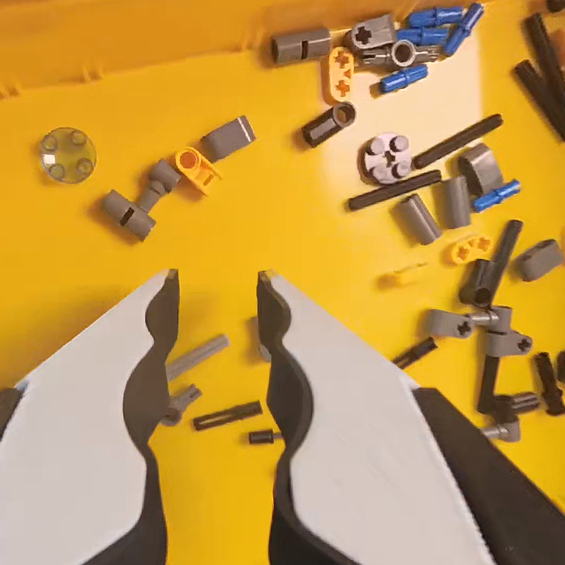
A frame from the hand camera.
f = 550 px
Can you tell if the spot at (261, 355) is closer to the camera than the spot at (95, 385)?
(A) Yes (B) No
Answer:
(B) No
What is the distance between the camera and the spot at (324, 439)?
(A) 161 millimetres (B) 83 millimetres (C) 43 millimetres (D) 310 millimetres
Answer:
(B) 83 millimetres
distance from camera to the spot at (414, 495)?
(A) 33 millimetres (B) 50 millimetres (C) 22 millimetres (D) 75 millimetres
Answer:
(D) 75 millimetres
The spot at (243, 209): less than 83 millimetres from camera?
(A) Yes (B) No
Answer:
(B) No
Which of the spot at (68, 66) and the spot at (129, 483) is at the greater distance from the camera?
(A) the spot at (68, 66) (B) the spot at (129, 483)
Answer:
(A) the spot at (68, 66)
